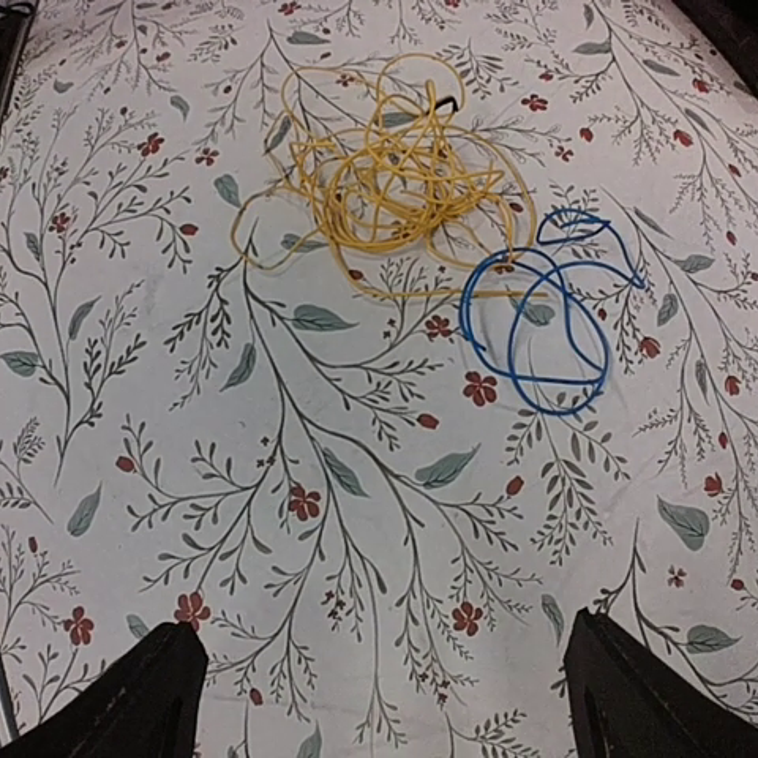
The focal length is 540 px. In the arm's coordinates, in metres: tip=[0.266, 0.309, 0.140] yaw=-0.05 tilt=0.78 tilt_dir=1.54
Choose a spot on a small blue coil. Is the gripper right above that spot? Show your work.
Small blue coil: pixel (567, 220)
Spot straight below the gripper: (388, 598)
Offset right in the image ≈ 0.105 m
Offset up in the image ≈ 0.188 m
Image right, in the arm's axes = (cos(yaw), sin(yaw)) = (cos(-0.05), sin(-0.05)) = (0.999, -0.050)
Image up, in the arm's axes = (-sin(yaw), cos(yaw)) = (0.050, 0.999)
Move = offset right · image right + offset up · image up = 0.105 · (0.999, -0.050) + 0.188 · (0.050, 0.999) = (0.114, 0.183) m
Goal = tip + move = (0.266, 0.309) + (0.114, 0.183) = (0.380, 0.492) m
Length of the move = √(0.114² + 0.183²) = 0.216 m
Lined up (within 0.02 m)? 0.216 ≥ 0.02, so no
